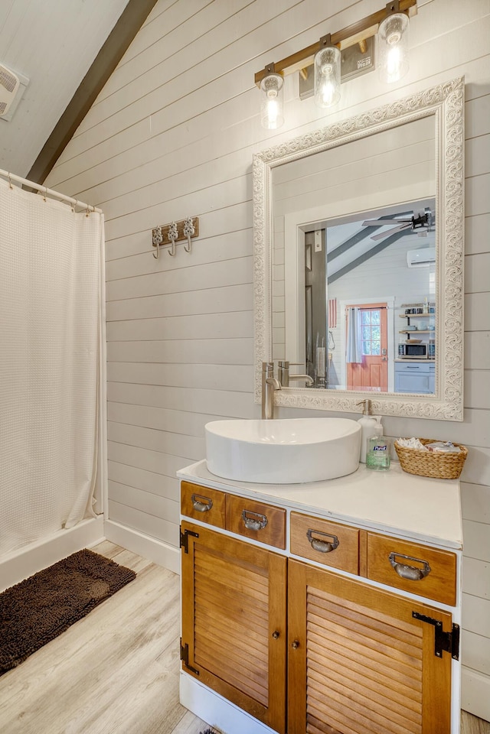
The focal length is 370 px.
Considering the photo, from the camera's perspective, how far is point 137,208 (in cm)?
208

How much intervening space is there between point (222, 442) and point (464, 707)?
1.22m

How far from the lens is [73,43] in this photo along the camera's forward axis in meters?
2.02

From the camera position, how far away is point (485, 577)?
3.86 ft

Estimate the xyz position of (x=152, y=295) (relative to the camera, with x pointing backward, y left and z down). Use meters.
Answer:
(-2.04, 0.51, -0.40)

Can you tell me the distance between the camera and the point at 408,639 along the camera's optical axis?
32.9 inches

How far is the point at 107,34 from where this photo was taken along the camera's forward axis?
2.06 m

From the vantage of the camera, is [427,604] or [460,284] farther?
[460,284]

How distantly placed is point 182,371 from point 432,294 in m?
1.20

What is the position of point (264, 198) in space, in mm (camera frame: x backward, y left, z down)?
(-1562, -83, -719)

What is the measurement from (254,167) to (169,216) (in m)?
0.57

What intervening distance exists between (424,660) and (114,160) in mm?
2597

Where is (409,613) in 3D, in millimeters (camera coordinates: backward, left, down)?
(-828, -373, 558)

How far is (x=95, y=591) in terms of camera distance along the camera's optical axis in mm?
1812

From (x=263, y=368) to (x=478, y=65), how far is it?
122 cm

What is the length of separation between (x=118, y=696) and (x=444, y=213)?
6.53 feet

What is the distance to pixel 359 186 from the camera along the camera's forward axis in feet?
4.46

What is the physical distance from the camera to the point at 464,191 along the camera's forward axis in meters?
1.16

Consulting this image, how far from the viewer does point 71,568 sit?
199 cm

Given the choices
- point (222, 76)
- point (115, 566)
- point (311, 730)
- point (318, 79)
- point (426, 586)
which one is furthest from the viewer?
point (115, 566)

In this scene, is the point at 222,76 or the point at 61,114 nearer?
the point at 222,76

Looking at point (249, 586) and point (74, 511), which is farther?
point (74, 511)

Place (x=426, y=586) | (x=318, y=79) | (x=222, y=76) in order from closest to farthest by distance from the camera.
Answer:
(x=426, y=586), (x=318, y=79), (x=222, y=76)
